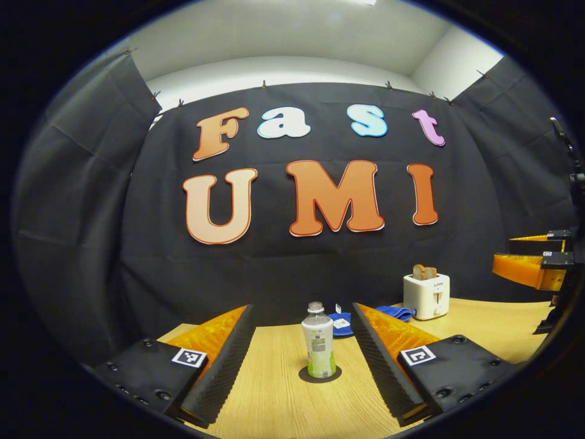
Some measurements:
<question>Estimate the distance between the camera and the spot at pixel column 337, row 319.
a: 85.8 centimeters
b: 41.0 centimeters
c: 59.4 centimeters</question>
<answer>c</answer>
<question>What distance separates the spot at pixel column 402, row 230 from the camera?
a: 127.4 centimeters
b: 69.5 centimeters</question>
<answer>b</answer>
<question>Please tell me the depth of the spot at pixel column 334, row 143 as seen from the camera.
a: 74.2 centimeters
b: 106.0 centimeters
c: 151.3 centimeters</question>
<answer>a</answer>
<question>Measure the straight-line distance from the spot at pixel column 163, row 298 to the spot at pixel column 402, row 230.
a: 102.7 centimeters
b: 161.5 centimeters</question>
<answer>a</answer>
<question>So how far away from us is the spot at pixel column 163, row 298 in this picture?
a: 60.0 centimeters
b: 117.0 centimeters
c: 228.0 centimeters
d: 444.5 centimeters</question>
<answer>a</answer>
